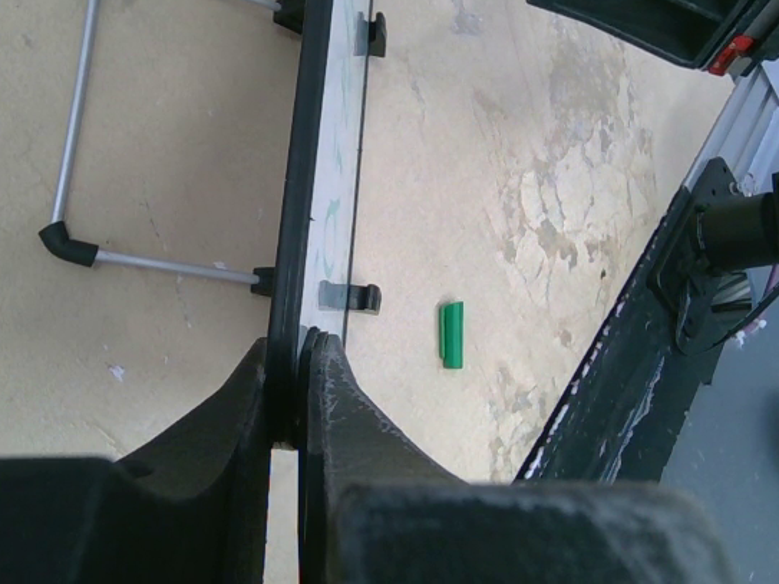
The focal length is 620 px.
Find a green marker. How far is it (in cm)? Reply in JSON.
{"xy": [451, 312], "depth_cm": 38.3}
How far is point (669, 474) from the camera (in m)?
0.48
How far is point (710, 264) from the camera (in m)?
0.55
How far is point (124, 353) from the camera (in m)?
0.28
